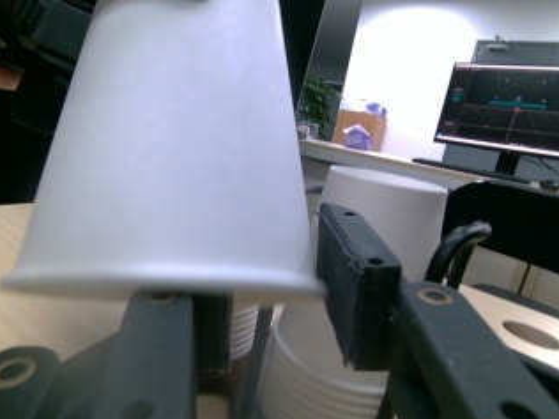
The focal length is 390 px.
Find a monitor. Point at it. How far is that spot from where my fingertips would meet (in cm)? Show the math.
Where the fingertips would meet: pixel (273, 234), depth ~ 11.2 cm
Monitor: pixel (535, 110), depth ~ 153.4 cm
Forward = object depth - fingertip depth = 153.4 - 11.2 = 142.2 cm
Right of the fingertips ~ 116.4 cm
Down from the fingertips ~ -41.4 cm
Straight-line distance = sqrt(forward**2 + right**2 + down**2) = sqrt(142.2**2 + 116.4**2 + (-41.4)**2) = 188.4 cm
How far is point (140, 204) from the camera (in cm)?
8.1
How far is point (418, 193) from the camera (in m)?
0.156
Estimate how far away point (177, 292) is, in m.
0.064
